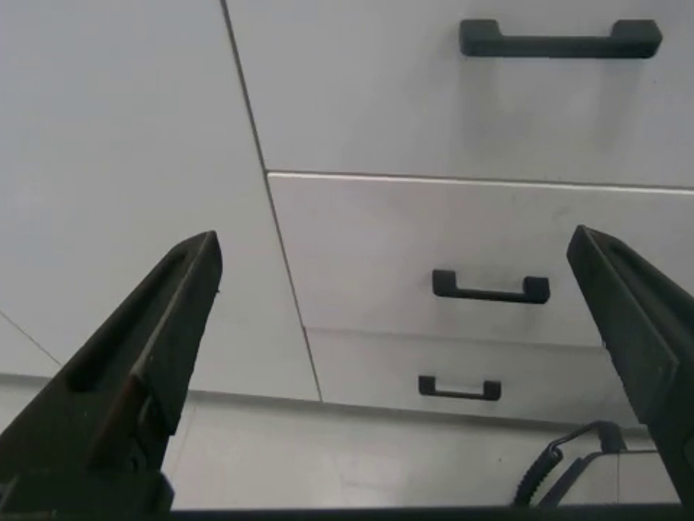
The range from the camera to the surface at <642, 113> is 27.2 cm.
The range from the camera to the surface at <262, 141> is 31.6 cm.
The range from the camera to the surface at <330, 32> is 25.3 cm.
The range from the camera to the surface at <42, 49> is 27.5 cm.
